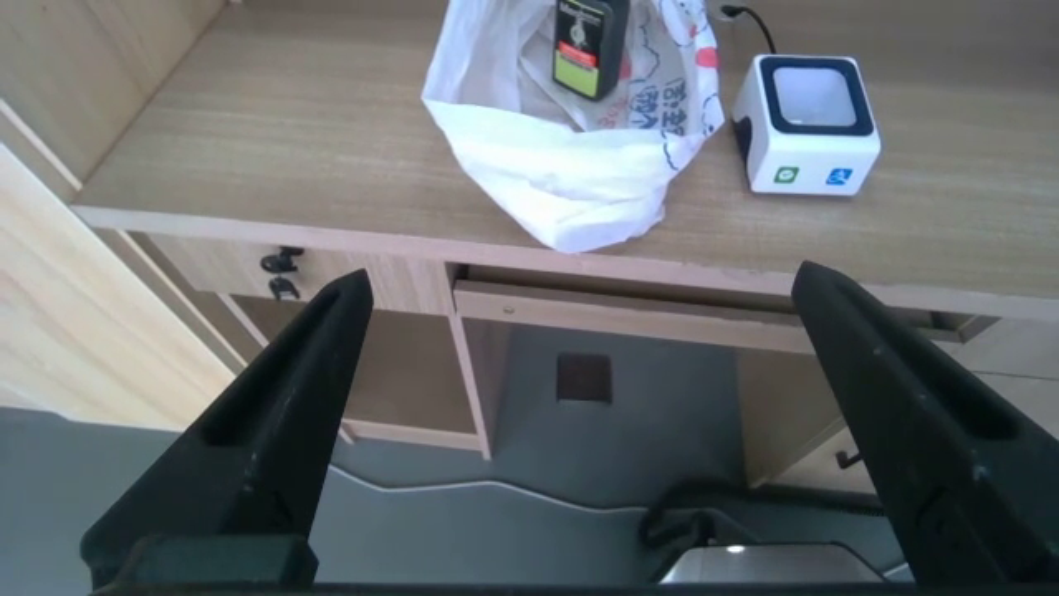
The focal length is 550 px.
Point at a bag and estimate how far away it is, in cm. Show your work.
Position in the image: (575, 159)
Opposite edges: (439, 126), (718, 126)
Span in pixels = 718 − 439 = 279 px
True span ≈ 22.3 cm
Distance = focal length × true span ÷ span in pixels = 550 × 22.3 ÷ 279 = 44.0 cm
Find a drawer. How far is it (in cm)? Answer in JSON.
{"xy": [219, 264], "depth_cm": 53.9}
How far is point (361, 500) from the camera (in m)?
1.037
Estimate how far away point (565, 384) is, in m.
1.147
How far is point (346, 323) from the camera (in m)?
0.116
